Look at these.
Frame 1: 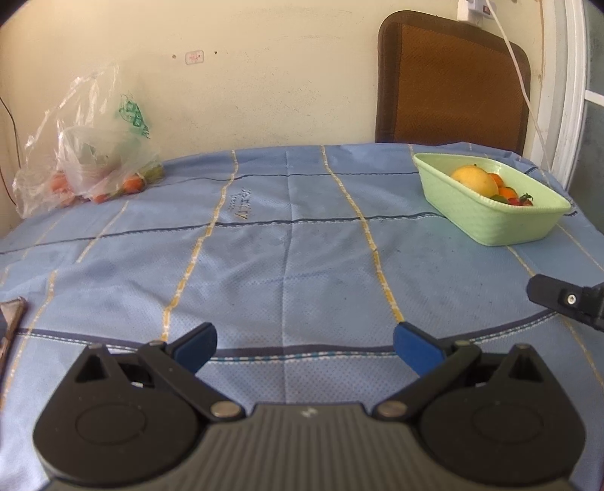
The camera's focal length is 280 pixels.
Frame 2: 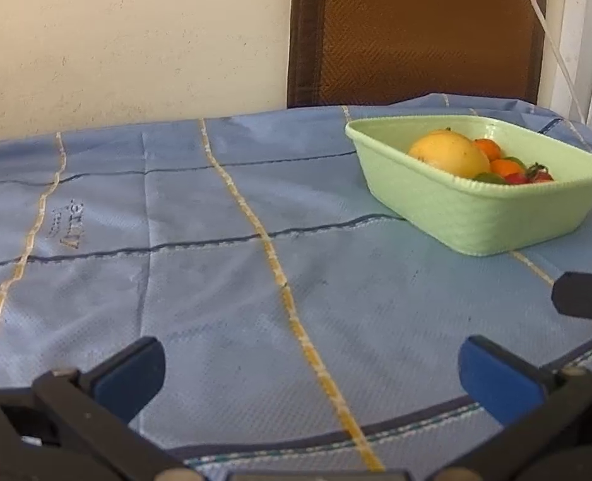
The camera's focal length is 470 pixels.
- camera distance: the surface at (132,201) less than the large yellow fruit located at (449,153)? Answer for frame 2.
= No
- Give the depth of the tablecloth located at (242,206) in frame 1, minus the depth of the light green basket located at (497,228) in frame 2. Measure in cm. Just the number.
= 5.3
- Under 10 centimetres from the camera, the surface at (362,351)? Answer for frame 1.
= No
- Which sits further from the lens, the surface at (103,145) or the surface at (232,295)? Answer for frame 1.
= surface at (103,145)
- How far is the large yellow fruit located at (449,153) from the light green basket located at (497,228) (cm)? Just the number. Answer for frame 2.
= 6.3
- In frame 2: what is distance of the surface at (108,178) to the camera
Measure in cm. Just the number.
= 39.9
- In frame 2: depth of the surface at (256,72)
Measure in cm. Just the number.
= 51.4
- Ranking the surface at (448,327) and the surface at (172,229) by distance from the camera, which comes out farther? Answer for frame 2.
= surface at (172,229)
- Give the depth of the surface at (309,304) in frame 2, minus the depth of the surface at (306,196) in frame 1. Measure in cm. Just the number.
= -10.3
